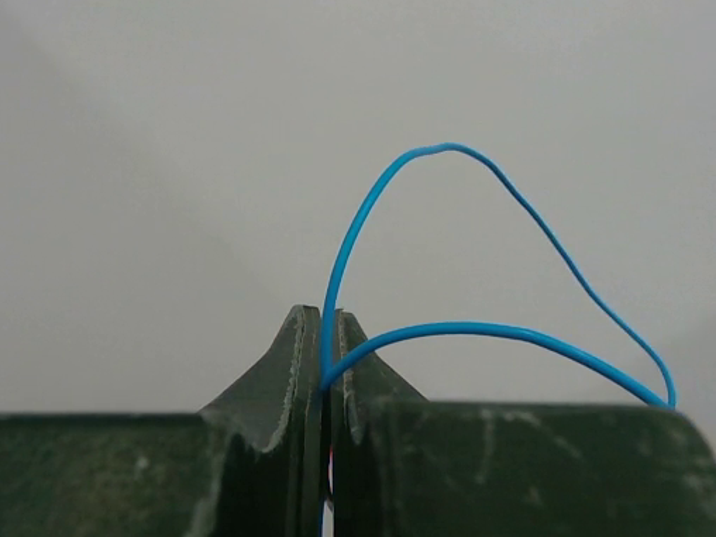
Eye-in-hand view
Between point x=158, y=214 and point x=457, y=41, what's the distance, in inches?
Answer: Around 9.1in.
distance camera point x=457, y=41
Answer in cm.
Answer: 36.8cm or so.
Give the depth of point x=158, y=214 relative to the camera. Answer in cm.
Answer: Point x=158, y=214 sits about 37.1cm away.
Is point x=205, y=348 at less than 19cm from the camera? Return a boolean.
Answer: False
